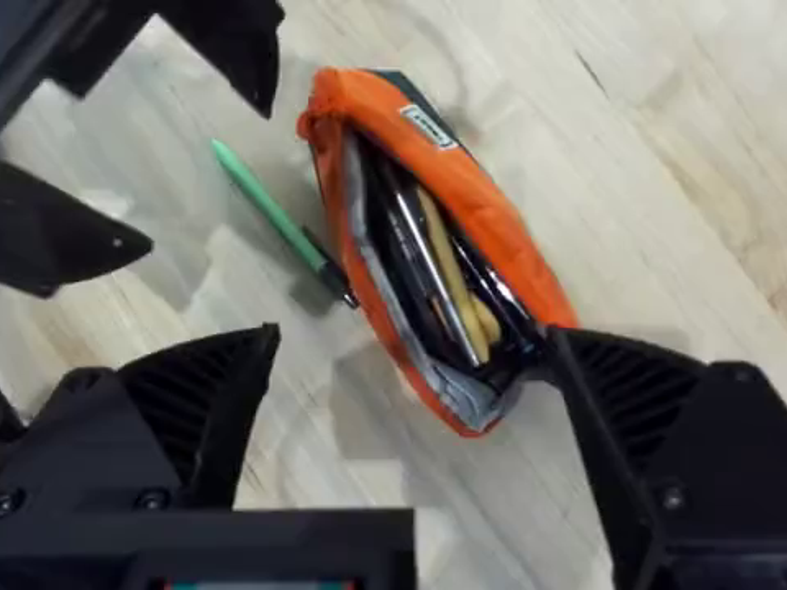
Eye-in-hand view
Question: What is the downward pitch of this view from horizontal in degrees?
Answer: 84

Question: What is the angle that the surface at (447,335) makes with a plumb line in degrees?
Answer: 68

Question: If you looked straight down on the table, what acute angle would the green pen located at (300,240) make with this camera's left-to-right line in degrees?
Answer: 47

